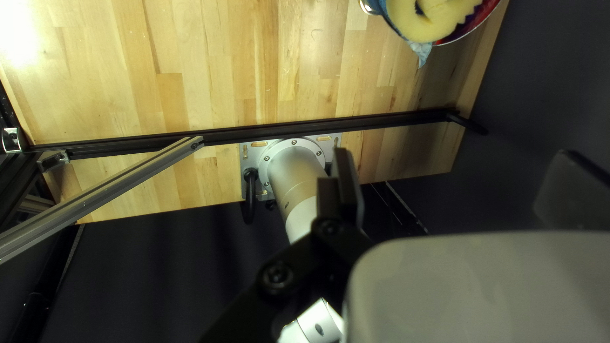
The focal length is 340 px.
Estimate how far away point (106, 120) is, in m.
0.492
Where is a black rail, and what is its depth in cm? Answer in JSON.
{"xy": [267, 131], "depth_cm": 57.2}
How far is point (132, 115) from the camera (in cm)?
49.9
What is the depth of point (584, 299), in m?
0.064
